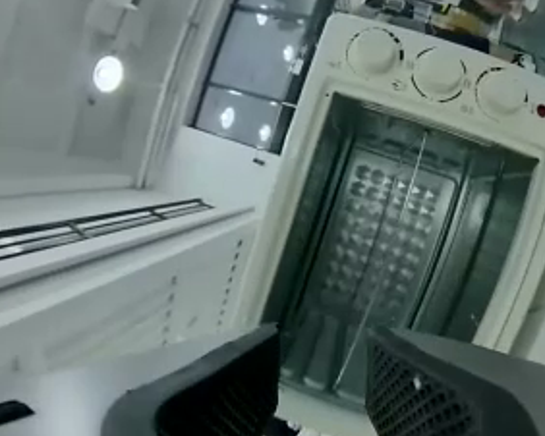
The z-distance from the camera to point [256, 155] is 4.62 m.
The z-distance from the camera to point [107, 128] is 4.29 m.
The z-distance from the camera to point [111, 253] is 2.26 m.
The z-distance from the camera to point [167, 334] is 3.51 m.
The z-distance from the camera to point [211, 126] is 4.94 m.
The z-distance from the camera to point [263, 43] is 4.51 m.
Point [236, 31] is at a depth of 4.65 m.
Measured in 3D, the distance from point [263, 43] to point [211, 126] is 1.70 m.
